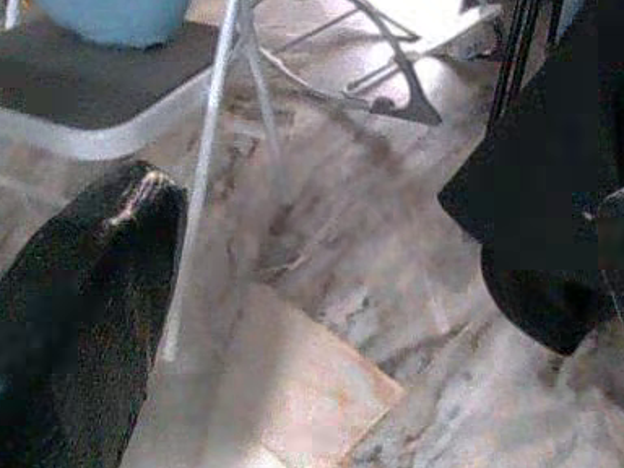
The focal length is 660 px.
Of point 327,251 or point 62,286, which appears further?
point 327,251

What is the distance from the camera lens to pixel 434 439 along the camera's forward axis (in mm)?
932

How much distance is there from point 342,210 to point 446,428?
18.76 inches

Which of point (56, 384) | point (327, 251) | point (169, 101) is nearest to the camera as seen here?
point (56, 384)

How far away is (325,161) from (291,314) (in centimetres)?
41.3

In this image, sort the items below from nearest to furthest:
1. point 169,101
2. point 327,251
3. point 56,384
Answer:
point 56,384
point 169,101
point 327,251

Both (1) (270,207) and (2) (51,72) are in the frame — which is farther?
(1) (270,207)

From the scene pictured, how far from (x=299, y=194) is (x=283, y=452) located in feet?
1.771

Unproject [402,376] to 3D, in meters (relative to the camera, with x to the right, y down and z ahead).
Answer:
(0.136, 0.212, 1.006)

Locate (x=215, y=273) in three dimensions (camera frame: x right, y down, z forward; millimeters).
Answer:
(-164, 66, 1143)

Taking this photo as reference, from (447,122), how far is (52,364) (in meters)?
1.471

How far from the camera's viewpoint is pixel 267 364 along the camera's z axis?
1.014 meters

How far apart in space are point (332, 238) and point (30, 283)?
1151 mm

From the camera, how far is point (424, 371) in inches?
39.91

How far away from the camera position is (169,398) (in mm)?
967

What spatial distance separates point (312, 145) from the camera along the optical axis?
1423mm

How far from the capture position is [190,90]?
0.888 metres

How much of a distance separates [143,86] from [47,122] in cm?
12.9

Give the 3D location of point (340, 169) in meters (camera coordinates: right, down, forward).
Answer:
(0.059, -0.134, 1.364)

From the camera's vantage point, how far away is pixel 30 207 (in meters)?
1.249

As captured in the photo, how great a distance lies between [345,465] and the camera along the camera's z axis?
905 millimetres

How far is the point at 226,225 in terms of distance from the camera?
123.3cm

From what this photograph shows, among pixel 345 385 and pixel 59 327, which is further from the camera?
pixel 345 385
